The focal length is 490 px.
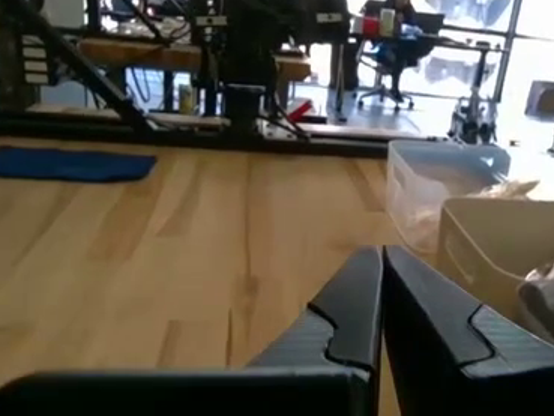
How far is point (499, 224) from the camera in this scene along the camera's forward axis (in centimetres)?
44.7

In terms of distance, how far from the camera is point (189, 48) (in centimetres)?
172.9

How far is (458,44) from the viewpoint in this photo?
4342mm

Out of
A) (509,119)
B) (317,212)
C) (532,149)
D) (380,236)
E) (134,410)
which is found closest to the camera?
(134,410)

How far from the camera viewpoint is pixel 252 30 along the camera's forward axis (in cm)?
56.7

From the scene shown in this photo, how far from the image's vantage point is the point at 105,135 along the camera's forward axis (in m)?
0.75

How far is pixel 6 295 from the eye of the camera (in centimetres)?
39.8

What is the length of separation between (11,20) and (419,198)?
2.127 feet

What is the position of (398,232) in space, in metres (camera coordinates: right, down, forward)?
(0.136, 0.027, 0.532)

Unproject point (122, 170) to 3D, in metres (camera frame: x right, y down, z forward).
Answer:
(-0.189, -0.048, 0.636)

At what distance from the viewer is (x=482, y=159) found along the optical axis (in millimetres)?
642

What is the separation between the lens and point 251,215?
1.795 ft

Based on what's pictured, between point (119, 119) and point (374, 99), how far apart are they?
440.6cm

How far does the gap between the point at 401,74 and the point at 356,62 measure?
473 millimetres

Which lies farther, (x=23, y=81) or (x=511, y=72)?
(x=511, y=72)

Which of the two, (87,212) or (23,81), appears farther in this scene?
(23,81)

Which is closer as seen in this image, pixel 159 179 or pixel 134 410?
pixel 134 410

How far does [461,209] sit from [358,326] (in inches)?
16.06

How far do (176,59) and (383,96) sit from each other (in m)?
3.47

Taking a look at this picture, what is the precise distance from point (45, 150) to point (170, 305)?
1.311ft

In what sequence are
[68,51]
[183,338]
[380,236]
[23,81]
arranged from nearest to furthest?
[183,338], [380,236], [68,51], [23,81]

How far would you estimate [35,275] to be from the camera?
16.63 inches

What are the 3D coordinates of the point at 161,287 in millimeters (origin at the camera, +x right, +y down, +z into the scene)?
(-92, 64, 416)
